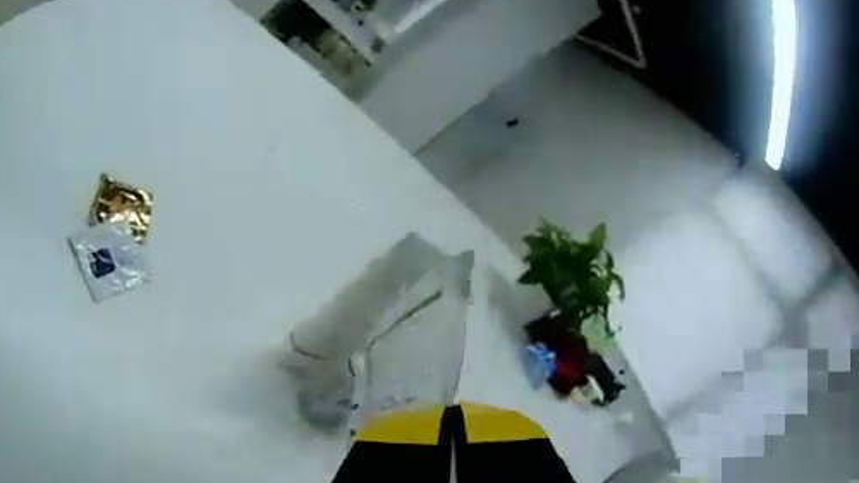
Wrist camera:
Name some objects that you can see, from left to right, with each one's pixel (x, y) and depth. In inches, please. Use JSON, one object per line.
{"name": "light blue plastic object", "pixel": [540, 361], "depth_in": 32.8}
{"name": "green potted plant", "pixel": [581, 281], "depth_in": 39.8}

